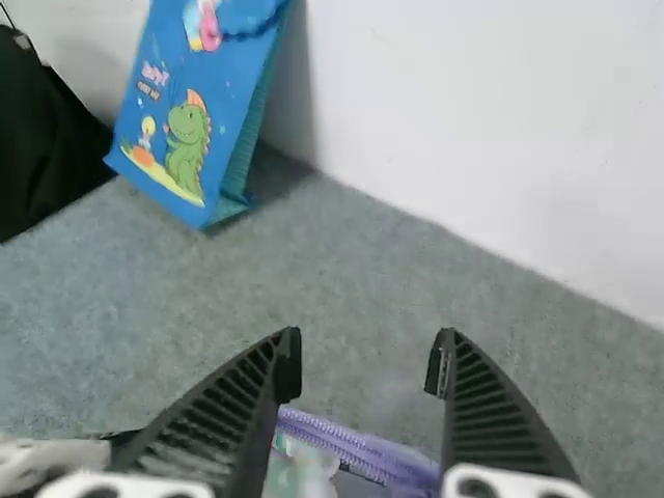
Q1. Next: depth of the green dinosaur seen at <198, 104> minus depth of the white wall seen at <498, 125>. (in mm)
A1. That's about 107 millimetres.

Q2. Next: depth of point <607, 139> minus depth of point <202, 415>. (in mm)
A2. That's about 259 millimetres.

Q3. Next: depth of point <148, 90> minus depth of point <595, 242>. (in mm)
A3. That's about 142 millimetres.

Q4. Next: depth of point <278, 182> minus depth of point <309, 319>. (in mm)
A4. That's about 146 millimetres.

